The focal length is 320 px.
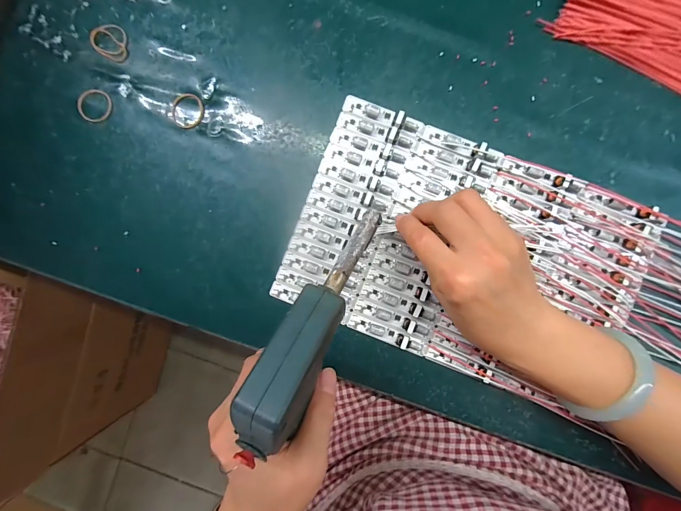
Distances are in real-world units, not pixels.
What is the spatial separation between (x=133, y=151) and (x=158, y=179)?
37 mm

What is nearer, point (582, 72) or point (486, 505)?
point (486, 505)

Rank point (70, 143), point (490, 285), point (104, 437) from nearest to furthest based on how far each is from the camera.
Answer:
point (490, 285), point (70, 143), point (104, 437)

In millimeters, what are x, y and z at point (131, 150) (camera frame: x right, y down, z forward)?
(-197, -99, 302)

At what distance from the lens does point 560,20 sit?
274 mm

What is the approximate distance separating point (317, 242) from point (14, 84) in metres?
0.326

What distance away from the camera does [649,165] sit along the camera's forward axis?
0.278 metres

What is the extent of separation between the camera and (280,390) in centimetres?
15.5

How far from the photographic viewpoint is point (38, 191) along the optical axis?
30.8 cm

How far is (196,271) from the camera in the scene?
0.301 metres

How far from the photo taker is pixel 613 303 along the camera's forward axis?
26.9cm

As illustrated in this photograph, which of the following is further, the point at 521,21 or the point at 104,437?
the point at 104,437

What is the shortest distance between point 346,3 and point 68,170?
0.987 ft

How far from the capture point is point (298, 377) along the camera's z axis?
0.159 metres

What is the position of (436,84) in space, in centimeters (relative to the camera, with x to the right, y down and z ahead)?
(8.5, -15.2, 28.4)

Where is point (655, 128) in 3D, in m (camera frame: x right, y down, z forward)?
(0.272, -0.110, 0.277)

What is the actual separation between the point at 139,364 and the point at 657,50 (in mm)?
1193

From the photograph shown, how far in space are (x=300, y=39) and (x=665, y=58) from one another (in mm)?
313

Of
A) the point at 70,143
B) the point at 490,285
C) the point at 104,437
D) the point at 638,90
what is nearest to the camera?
the point at 490,285

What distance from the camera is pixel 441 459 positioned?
0.327 metres

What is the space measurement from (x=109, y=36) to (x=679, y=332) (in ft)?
1.894

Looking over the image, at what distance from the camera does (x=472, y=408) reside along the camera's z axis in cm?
28.9

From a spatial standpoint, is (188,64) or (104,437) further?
(104,437)
